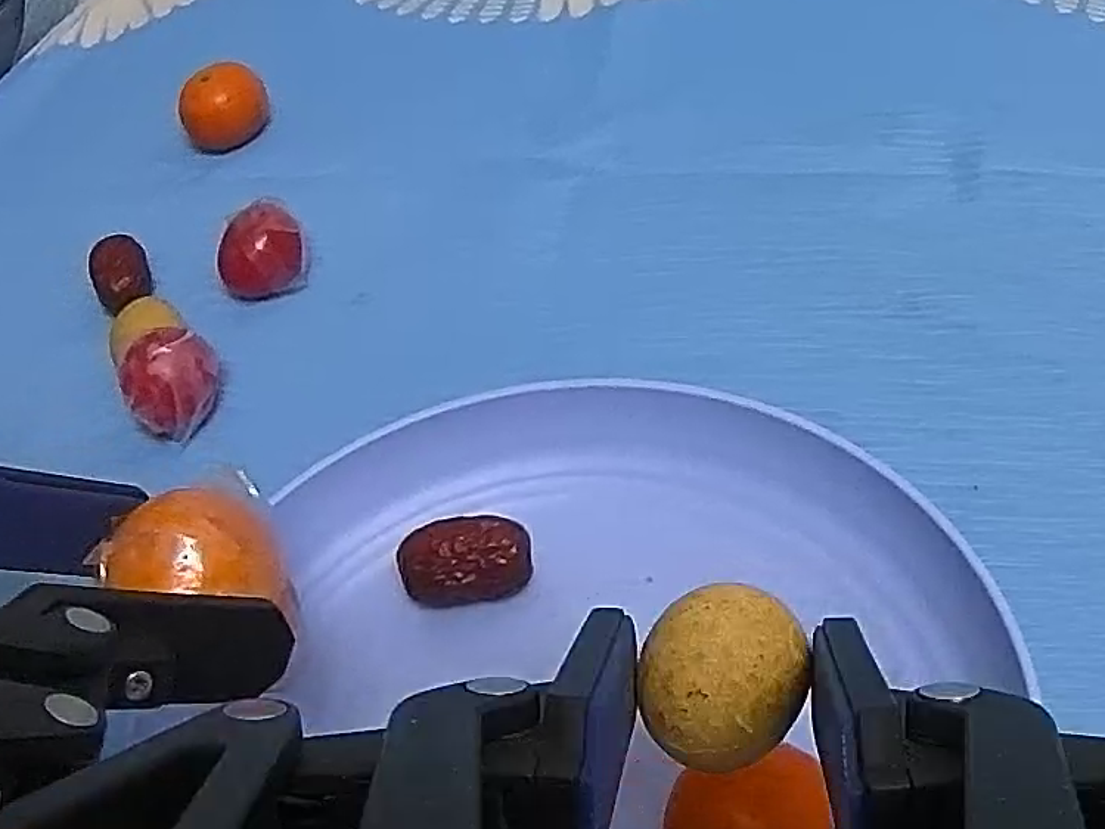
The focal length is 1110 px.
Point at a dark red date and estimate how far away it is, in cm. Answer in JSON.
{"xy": [477, 555], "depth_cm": 25.8}
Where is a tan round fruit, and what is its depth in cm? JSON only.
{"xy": [722, 668], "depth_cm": 13.3}
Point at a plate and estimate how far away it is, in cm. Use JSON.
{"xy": [648, 496], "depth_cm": 28.4}
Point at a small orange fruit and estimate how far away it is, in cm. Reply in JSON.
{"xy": [222, 109], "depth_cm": 40.8}
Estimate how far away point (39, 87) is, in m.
0.475
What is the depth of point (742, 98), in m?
0.420
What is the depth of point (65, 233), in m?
0.391
